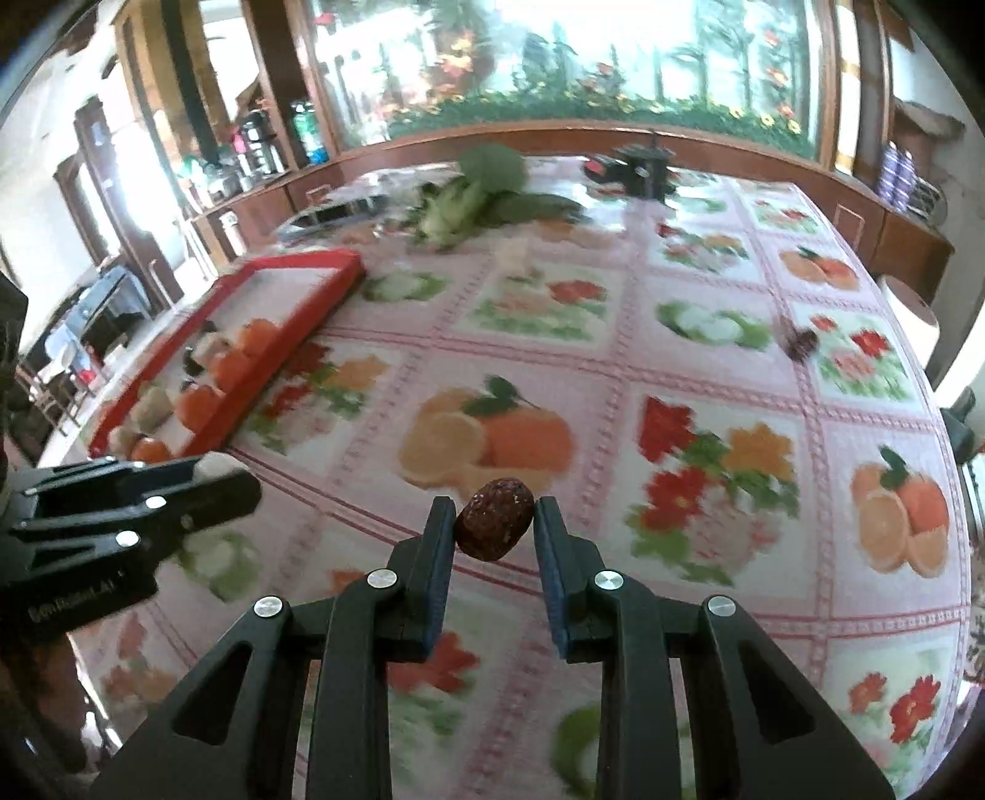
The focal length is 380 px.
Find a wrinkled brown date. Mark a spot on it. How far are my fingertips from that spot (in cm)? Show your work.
Where the fingertips would meet: pixel (492, 515), depth ≈ 12.9 cm
Wrinkled brown date: pixel (497, 515), depth ≈ 11.1 cm
Forward = object depth − fingertip depth = 11.1 − 12.9 = -1.8 cm
Right of the fingertips ≈ 0.1 cm
Down from the fingertips ≈ -0.5 cm
Total distance = √(forward² + right² + down²) = √((-1.8)² + 0.1² + (-0.5)²) = 1.9 cm
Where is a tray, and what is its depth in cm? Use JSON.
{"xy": [323, 284], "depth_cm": 26.8}
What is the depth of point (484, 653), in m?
0.12
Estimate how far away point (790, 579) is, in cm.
11.2
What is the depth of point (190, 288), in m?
2.60
